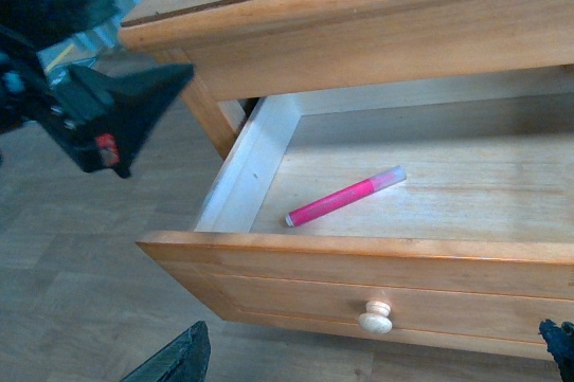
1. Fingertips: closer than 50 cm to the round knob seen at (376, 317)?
Yes
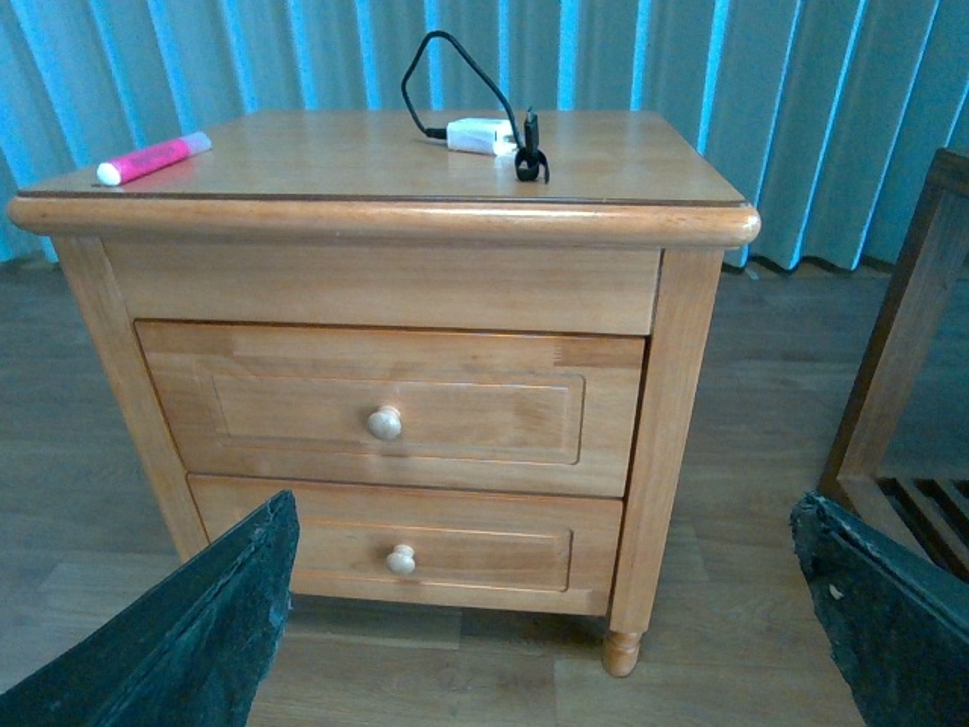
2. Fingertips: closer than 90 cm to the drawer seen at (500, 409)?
Yes
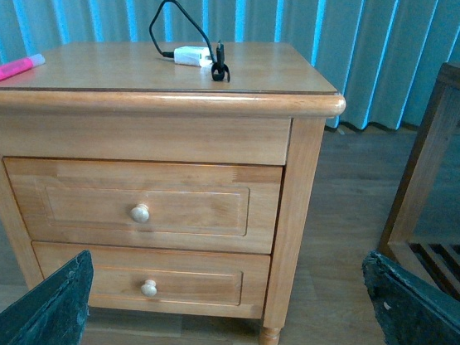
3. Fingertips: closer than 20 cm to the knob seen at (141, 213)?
No
